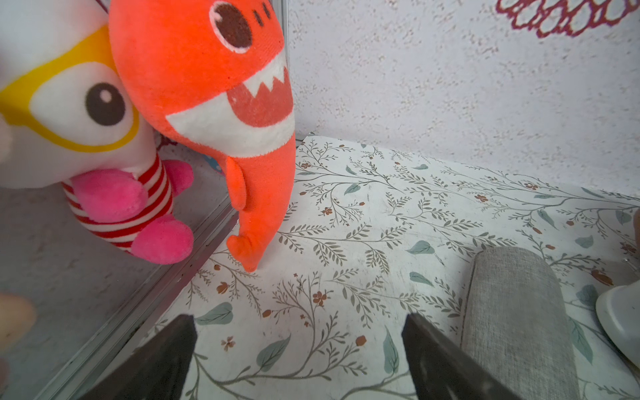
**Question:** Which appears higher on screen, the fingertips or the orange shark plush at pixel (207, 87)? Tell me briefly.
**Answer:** The orange shark plush at pixel (207, 87) is higher in the picture.

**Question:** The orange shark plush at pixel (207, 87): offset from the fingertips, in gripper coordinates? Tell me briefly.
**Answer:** Shift 5.1 centimetres left, 8.3 centimetres up and 6.7 centimetres forward.

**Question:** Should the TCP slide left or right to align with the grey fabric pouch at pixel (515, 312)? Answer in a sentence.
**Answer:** The side of the gripper that the grey fabric pouch at pixel (515, 312) is on is the right.

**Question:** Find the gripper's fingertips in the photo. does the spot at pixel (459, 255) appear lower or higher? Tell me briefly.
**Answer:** In the photo, the spot at pixel (459, 255) appears higher than the gripper's fingertips.

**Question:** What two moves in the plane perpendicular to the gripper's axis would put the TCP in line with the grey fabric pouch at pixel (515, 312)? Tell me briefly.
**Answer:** You'd move 16.0 centimetres right and 6.0 centimetres down.

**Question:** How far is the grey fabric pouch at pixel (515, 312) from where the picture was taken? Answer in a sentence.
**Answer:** The grey fabric pouch at pixel (515, 312) is at a depth of 16.8 centimetres.

